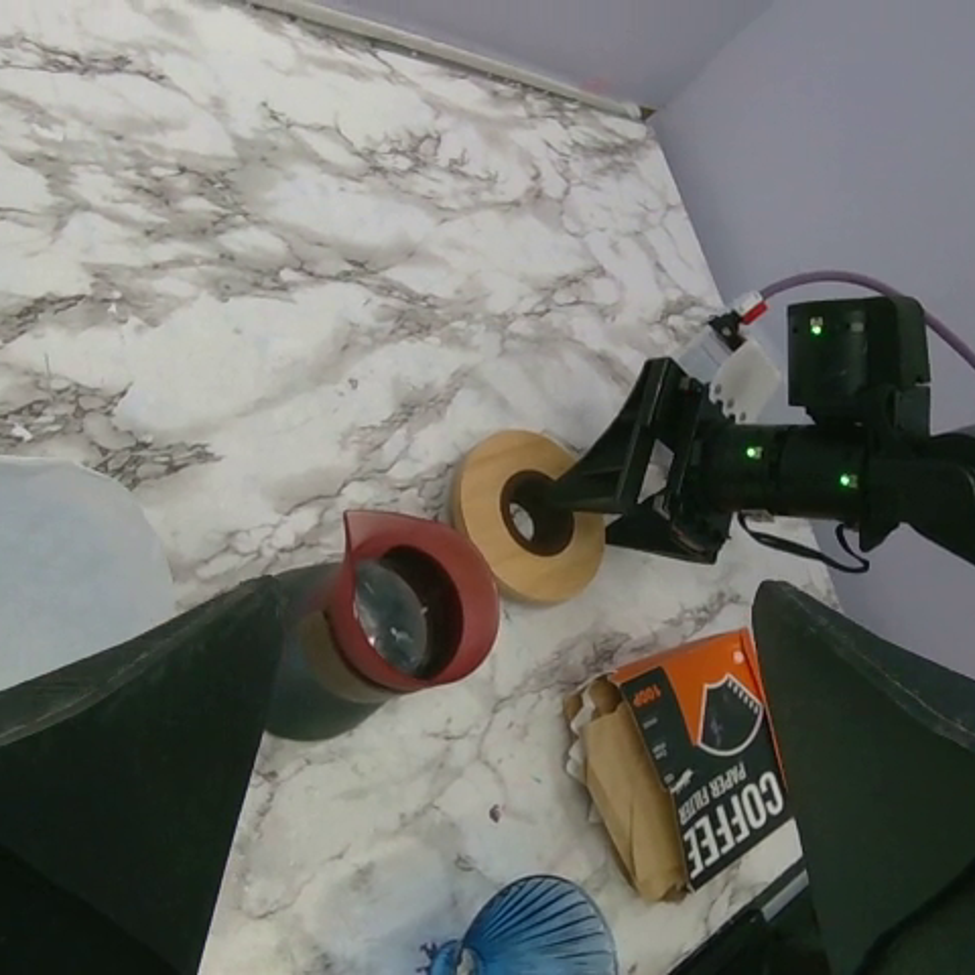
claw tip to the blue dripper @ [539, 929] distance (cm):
32
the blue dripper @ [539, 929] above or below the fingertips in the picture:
below
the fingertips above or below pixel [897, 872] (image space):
above
